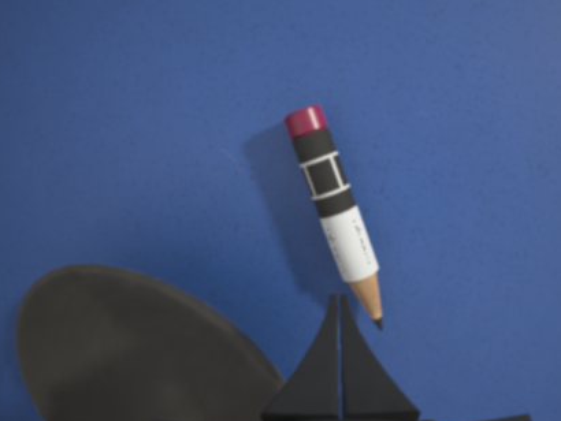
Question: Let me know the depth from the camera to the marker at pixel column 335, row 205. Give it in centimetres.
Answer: Depth: 14.9 cm.

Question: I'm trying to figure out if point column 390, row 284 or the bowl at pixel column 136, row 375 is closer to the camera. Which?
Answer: The nearer one is point column 390, row 284.

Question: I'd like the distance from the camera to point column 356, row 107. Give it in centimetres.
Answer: 15.4 cm, roughly.

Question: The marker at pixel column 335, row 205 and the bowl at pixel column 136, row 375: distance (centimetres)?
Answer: Best guess: 16.1 cm.

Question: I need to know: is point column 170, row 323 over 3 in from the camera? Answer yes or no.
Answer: Yes.

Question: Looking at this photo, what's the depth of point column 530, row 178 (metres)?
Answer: Estimated at 0.143 m.

